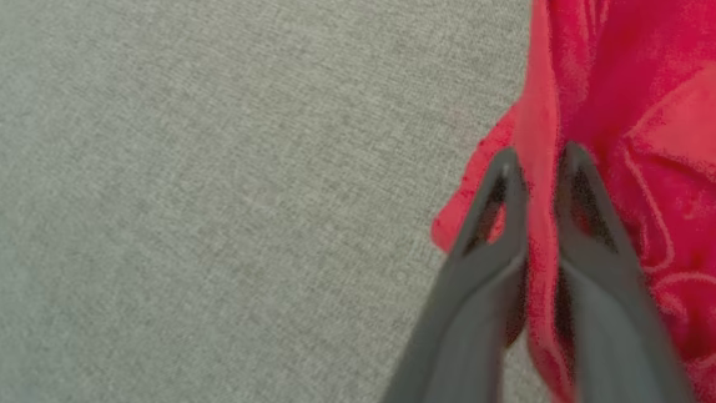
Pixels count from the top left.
Prompt: What's the camera depth reading for the spot at [256, 354]?
(A) 40.1 centimetres
(B) 8.6 centimetres
(C) 18.6 centimetres
Response: C

Prompt: What's the camera's distance to the spot at [398, 100]?
(A) 18.5 centimetres
(B) 9.3 centimetres
Response: A

Prompt: Tell me: the spot at [266, 15] or the spot at [291, 157], which is nearer the camera?
(A) the spot at [266, 15]
(B) the spot at [291, 157]
Response: B

Prompt: What's the range from the camera to the spot at [291, 205]?
(A) 19.4 centimetres
(B) 4.4 centimetres
(C) 11.8 centimetres
(D) 7.2 centimetres
Response: A

Prompt: what is distance between the spot at [291, 205] and the spot at [291, 157]
(in centimeters)
Response: 1.6 centimetres.

Prompt: Of the spot at [287, 1] and the spot at [346, 176], which is a longer way from the camera?
(A) the spot at [287, 1]
(B) the spot at [346, 176]
Response: A

